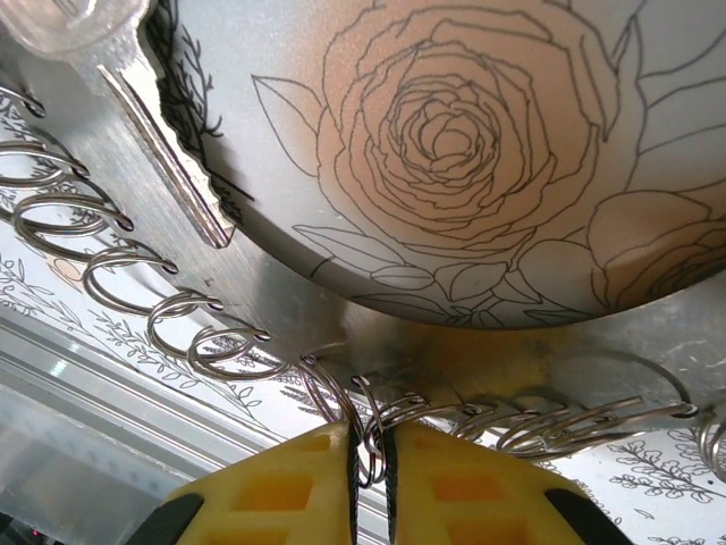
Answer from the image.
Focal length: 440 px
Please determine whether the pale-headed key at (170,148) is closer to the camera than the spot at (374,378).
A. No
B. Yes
B
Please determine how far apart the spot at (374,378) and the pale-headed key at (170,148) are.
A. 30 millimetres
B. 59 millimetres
B
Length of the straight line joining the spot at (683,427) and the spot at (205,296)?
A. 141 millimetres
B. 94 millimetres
B
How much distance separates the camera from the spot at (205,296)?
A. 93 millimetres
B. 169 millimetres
A
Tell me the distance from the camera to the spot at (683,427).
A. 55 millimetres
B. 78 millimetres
B
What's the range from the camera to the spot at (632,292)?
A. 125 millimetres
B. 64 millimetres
B
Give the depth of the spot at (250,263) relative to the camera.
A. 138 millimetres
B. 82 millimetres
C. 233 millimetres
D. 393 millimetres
B
